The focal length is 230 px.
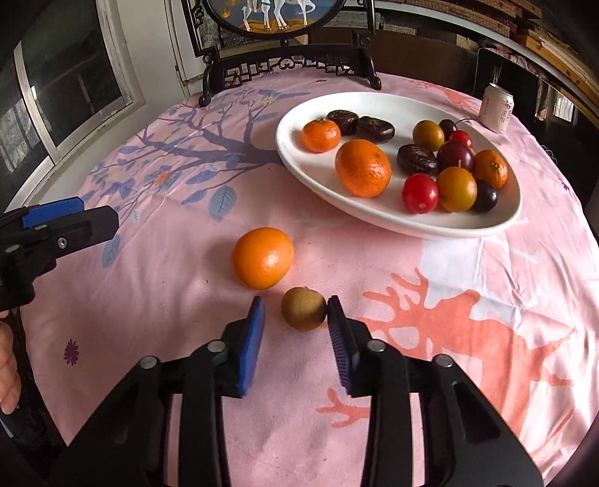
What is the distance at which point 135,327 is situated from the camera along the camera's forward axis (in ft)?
0.430

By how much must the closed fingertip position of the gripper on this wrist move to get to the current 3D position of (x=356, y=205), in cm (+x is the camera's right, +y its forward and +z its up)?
(3.4, 0.1, 5.9)

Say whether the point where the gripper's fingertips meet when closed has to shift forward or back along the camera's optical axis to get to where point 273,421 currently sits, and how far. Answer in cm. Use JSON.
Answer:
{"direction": "back", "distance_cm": 3.3}

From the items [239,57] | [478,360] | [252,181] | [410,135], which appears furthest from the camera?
[239,57]

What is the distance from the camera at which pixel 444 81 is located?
69.2cm

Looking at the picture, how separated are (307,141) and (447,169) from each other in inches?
5.05

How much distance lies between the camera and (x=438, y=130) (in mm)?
186

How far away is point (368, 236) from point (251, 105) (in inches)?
12.97

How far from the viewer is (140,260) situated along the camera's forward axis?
0.167m

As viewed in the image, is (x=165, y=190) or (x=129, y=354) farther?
(x=165, y=190)

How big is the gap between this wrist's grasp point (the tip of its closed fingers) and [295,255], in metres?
0.041

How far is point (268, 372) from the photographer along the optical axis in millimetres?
113

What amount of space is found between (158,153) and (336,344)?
0.357 m

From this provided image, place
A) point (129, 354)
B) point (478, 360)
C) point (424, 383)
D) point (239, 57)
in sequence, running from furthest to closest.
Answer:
point (239, 57) → point (129, 354) → point (478, 360) → point (424, 383)

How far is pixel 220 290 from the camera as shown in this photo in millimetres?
147

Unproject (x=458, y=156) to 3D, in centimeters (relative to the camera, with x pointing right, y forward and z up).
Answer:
(14.6, 15.9, 8.0)

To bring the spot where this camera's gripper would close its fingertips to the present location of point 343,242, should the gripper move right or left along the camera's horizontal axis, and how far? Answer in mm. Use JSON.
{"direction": "right", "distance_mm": 32}

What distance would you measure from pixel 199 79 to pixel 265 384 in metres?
1.645

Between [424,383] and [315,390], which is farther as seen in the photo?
[315,390]

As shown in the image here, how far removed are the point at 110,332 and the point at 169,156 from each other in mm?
246

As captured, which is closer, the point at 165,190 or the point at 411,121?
the point at 165,190

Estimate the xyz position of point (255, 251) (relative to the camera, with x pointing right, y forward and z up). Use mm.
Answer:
(-23, 128, -4)

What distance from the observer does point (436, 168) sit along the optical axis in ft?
0.566

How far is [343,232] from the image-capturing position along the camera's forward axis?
0.543 ft

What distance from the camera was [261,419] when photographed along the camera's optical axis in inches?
3.80

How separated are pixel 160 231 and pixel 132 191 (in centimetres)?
11.4

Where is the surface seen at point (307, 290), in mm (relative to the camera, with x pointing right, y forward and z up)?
(6, 121, -24)
